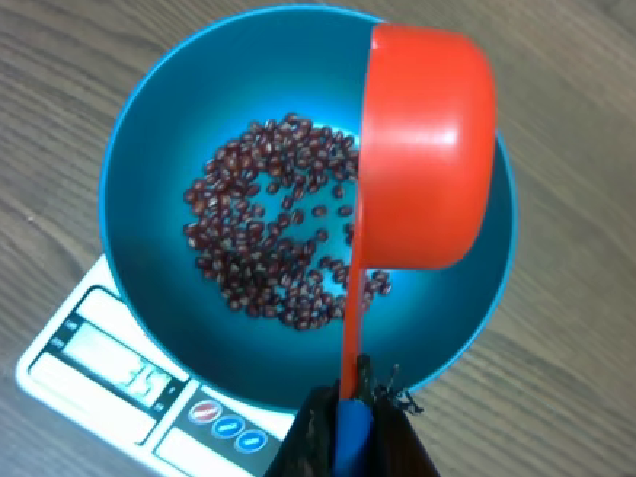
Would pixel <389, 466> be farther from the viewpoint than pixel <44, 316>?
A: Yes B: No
B

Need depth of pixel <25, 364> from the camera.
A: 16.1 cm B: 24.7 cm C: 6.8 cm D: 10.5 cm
B

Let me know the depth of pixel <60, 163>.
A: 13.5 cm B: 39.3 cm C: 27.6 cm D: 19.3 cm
C

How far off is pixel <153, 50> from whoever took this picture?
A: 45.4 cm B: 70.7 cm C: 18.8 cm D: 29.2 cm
D

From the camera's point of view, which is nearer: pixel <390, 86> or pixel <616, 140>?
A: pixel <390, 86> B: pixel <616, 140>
A

